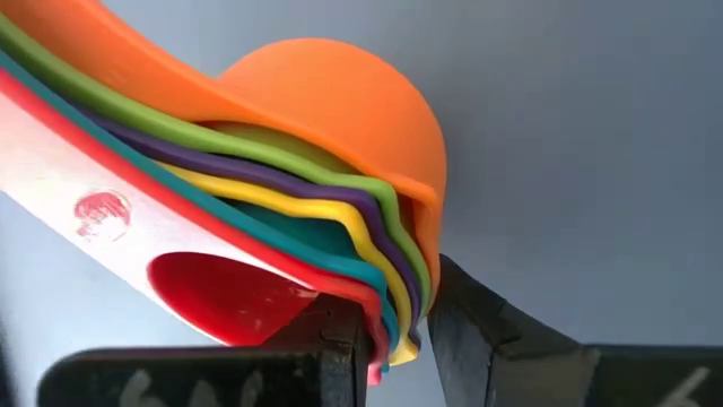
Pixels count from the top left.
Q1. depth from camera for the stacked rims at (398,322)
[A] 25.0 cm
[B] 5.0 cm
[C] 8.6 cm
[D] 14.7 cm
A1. C

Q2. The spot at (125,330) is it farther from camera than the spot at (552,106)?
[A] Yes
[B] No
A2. A

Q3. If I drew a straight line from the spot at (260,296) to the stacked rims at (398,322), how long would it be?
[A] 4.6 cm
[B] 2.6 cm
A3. A

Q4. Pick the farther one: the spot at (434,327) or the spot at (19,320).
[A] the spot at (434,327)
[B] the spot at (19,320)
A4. B

